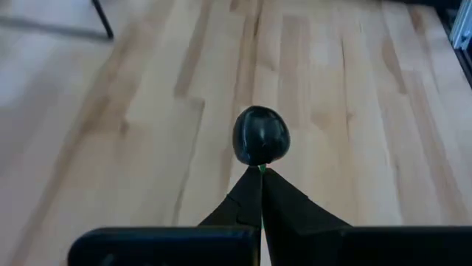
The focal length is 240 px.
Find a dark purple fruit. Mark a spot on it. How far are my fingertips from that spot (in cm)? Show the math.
Where the fingertips would meet: pixel (260, 177), depth ≈ 11.0 cm
Dark purple fruit: pixel (261, 136), depth ≈ 9.2 cm
Ahead = object depth − fingertip depth = 9.2 − 11.0 = -1.8 cm
Right of the fingertips ≈ -0.1 cm
Down from the fingertips ≈ -1.9 cm
Total distance = √(ahead² + right² + down²) = √((-1.8)² + (-0.1)² + (-1.9)²) = 2.6 cm
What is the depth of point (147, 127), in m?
0.271
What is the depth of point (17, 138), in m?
0.253
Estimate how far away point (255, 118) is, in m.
0.095
